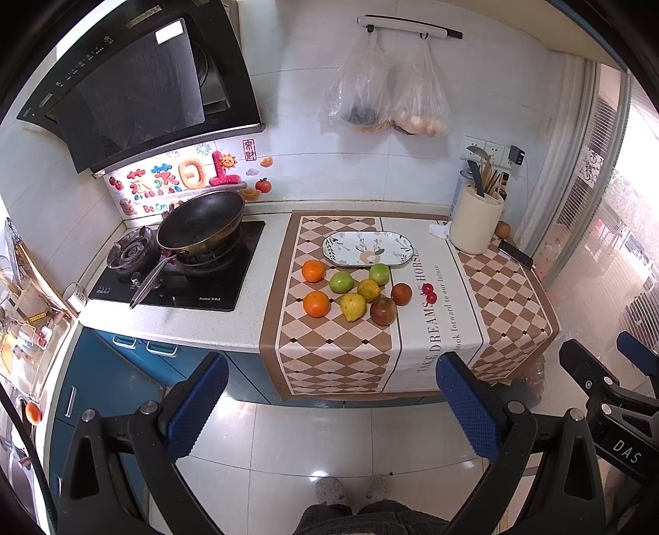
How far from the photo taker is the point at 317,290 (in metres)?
0.625

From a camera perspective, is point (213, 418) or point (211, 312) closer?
point (211, 312)

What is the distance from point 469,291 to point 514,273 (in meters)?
0.242

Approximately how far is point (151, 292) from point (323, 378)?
2.012 ft

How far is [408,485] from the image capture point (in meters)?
0.872

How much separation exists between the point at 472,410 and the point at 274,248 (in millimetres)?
775

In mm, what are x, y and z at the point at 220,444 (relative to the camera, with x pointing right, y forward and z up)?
(-570, 1011, -849)

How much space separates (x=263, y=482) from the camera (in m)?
0.897

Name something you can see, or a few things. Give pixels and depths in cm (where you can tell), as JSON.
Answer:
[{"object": "dark wok", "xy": [202, 224], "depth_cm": 78.7}, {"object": "empty plate", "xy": [367, 248], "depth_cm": 77.9}, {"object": "fruits", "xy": [354, 308], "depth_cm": 58.3}, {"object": "gas stove", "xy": [177, 263]}, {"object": "checkered cloth", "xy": [333, 341], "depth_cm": 57.3}, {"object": "black range hood", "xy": [135, 94]}]

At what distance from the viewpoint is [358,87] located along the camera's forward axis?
0.511 m

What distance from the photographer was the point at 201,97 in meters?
0.426

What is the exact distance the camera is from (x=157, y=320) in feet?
1.989

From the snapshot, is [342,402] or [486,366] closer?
[486,366]

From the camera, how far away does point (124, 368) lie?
2.798ft

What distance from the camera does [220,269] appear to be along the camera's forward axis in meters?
0.731

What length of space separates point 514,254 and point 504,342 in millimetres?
399

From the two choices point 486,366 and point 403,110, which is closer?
point 403,110

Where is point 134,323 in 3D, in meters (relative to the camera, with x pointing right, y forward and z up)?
(-0.603, 0.595, -0.135)
